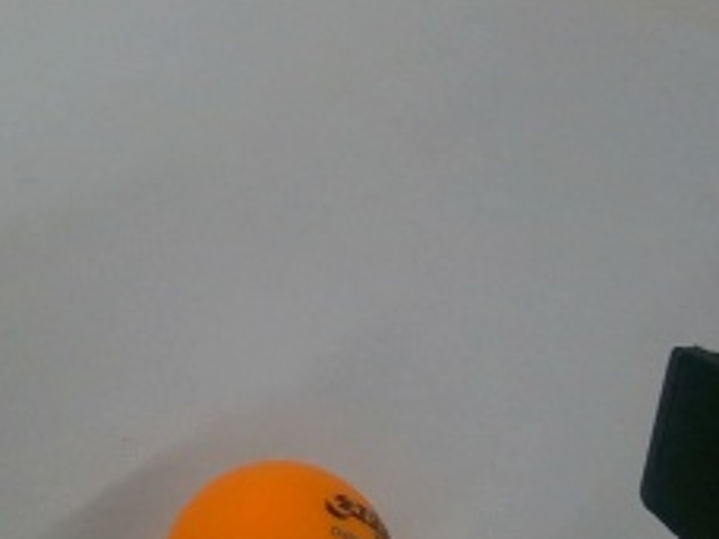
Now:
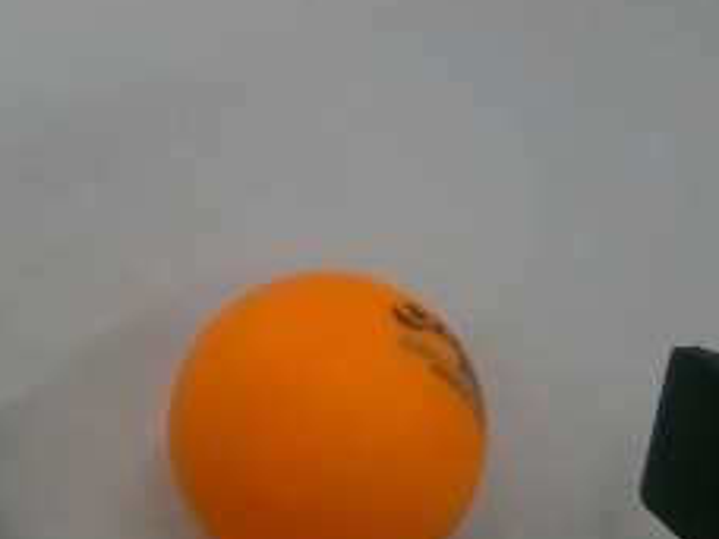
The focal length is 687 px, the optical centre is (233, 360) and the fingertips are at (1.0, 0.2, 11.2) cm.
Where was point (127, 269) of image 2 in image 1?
[123, 430]
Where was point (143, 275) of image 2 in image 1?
[138, 438]
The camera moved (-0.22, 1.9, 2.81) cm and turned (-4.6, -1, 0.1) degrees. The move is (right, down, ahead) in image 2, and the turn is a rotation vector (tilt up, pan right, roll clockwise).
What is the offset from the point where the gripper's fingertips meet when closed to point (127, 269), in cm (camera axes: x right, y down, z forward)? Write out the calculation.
Same point in image 1: (123, 430)
Lens distortion: small
Corrected for the turn = (123, 430) rotated by (4.6, 1, -0.1) degrees = (136, 375)
Disparity in y = 375 - 269 = 106 px
Pixels from centre = 375 - 360 = 15 px
Depth = (focal length * move down - pixels from centre * move ahead) / disparity = (687 * 1.9 - 15 * 2.81) / 106 = (1305.3 - 42.15) / 106 = 1263.15 / 106 = 11.9 cm
Right of the camera = (x - centre x) * depth / focal length = (127 - 233) * 11.9 / 687 = -1.8 cm
Down from the camera = (y - centre y) * depth / focal length = (269 - 360) * 11.9 / 687 = -1.6 cm
From the fingertips = (right, down, depth) - fingertips = (-1.8, -1.6, 11.9) - (1.0, 0.2, 11.2) = (-2.8, -1.8, 0.7) cm
Between the fingers? maybe
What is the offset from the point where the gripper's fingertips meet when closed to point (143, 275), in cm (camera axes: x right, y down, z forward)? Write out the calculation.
Same point in image 1: (138, 438)
Lens distortion: small
Corrected for the turn = (138, 438) rotated by (4.6, 1, -0.1) degrees = (151, 383)
Disparity in y = 383 - 275 = 108 px
Pixels from centre = 383 - 360 = 23 px
Depth = (focal length * move down - pixels from centre * move ahead) / disparity = (687 * 1.9 - 23 * 2.81) / 108 = (1305.3 - 64.63) / 108 = 1240.67 / 108 = 11.5 cm
Right of the camera = (x - centre x) * depth / focal length = (143 - 233) * 11.5 / 687 = -1.5 cm
Down from the camera = (y - centre y) * depth / focal length = (275 - 360) * 11.5 / 687 = -1.4 cm
From the fingertips = (right, down, depth) - fingertips = (-1.5, -1.4, 11.5) - (1.0, 0.2, 11.2) = (-2.5, -1.6, 0.3) cm
Between the fingers? maybe
